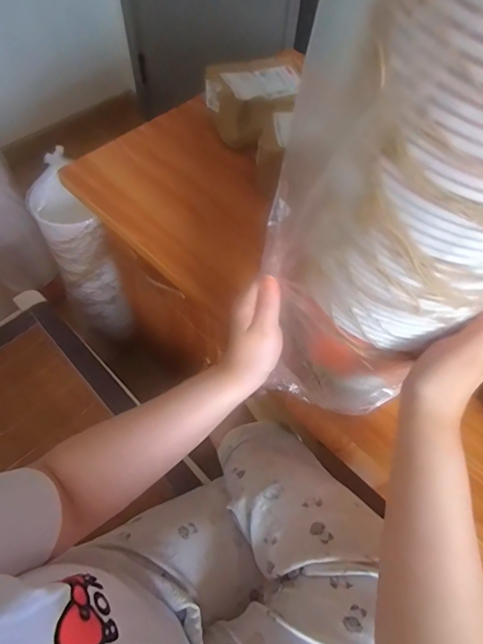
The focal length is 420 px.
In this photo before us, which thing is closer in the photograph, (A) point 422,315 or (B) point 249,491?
(A) point 422,315

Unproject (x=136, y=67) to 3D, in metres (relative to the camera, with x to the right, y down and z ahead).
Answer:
(-0.458, -1.106, 1.809)

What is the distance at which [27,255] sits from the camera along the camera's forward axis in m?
1.208

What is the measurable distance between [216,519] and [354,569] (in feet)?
0.681

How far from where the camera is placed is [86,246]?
877 millimetres

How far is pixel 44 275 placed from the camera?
1.286 m

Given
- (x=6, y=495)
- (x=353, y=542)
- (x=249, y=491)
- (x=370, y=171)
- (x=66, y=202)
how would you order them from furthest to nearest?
(x=66, y=202)
(x=249, y=491)
(x=353, y=542)
(x=6, y=495)
(x=370, y=171)

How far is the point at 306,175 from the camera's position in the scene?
12.72 inches

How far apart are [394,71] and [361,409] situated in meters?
0.354

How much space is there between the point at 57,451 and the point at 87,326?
0.752m

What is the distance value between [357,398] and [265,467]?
0.612 ft

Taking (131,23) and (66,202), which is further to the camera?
(131,23)

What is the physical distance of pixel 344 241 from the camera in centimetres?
29.9

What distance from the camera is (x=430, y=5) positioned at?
0.566 feet

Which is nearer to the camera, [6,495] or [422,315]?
[422,315]

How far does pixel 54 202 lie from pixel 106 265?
0.171 metres

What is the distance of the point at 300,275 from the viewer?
1.206 ft

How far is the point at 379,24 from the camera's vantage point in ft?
0.650

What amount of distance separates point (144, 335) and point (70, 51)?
4.260ft

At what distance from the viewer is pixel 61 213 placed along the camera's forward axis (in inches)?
32.18

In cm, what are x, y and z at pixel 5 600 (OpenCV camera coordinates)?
(-13.5, 15.9, 23.8)

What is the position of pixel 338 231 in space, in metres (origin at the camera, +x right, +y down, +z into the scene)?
(0.070, -0.066, 0.302)

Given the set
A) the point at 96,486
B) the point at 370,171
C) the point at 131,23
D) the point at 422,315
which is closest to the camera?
the point at 370,171
